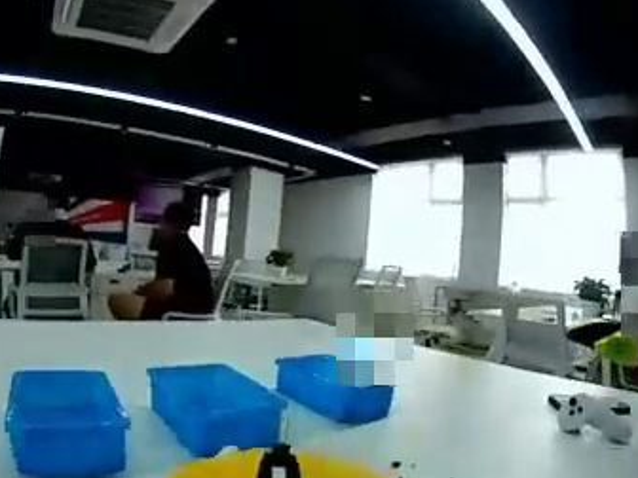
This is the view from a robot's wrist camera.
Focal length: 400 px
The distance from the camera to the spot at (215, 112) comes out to 4.22 meters.
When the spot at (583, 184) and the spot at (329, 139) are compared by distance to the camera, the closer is the spot at (583, 184).
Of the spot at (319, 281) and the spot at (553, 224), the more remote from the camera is the spot at (553, 224).
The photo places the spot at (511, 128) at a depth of 4.16 meters.
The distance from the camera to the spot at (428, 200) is 5.37 meters.
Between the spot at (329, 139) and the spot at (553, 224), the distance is 3.09 meters.
